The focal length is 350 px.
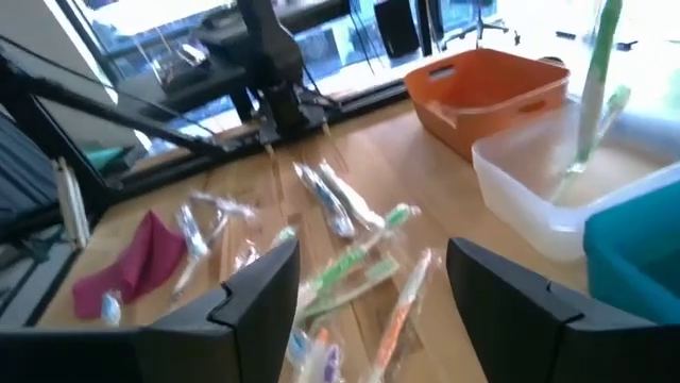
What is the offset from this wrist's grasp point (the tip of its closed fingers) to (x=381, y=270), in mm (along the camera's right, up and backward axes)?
(22, -56, -212)

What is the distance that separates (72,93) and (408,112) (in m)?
0.518

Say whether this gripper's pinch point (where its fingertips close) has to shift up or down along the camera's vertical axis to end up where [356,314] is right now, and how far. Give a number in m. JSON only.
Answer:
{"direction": "down", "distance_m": 0.087}

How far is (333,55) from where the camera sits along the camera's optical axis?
3.413 m

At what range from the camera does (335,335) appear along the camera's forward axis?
0.281m

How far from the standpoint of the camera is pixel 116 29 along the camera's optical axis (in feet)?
9.399

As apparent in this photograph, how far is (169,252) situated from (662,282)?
47.4 cm

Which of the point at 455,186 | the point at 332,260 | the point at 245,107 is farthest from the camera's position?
the point at 245,107

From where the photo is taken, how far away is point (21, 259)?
220.4 cm

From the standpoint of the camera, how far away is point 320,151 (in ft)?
1.836

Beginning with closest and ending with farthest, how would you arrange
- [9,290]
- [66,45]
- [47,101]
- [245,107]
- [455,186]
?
[455,186]
[47,101]
[245,107]
[9,290]
[66,45]

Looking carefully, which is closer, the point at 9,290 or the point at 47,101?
the point at 47,101

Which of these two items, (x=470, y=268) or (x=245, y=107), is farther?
(x=245, y=107)

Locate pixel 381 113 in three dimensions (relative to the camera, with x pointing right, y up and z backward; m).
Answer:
(0.063, 0.139, -0.615)

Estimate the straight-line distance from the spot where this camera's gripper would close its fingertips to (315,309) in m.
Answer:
0.211

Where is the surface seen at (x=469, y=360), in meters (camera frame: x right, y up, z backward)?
(0.086, -0.118, -0.239)

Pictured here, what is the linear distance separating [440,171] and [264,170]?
28.1cm

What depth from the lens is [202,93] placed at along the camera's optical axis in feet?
2.922

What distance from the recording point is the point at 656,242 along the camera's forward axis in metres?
0.254

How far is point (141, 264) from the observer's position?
40.2cm

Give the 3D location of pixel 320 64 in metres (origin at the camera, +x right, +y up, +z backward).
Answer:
(-0.261, 1.260, -3.422)

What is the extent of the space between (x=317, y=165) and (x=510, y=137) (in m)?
0.274

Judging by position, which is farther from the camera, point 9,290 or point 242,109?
point 9,290

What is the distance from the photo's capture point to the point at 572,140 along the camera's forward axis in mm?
353

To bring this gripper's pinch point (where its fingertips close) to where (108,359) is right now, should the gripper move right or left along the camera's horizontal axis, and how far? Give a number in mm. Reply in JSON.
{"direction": "left", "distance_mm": 34}

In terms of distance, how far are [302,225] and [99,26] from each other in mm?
3475

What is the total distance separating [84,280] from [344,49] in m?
3.360
